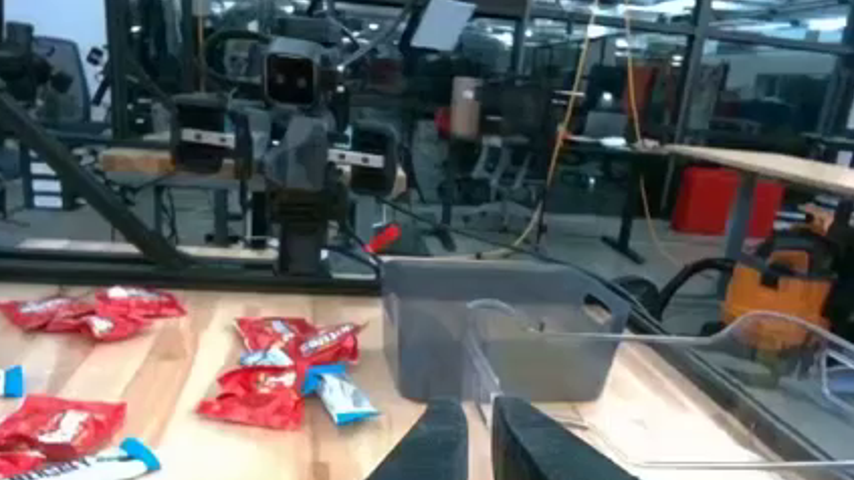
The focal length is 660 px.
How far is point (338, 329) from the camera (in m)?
0.602
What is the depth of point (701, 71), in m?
4.260
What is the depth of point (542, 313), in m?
0.664
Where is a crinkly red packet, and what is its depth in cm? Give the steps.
Pixel: (59, 426)
Endpoints: (0, 422), (113, 434)
Apparent size = √((113 - 0)² + (434 - 422)²) = 114 px
Physical size ≈ 7.0 cm
Distance from the camera = focal length × physical size / apparent size = 660 × 7.0 / 114 = 40.5 cm
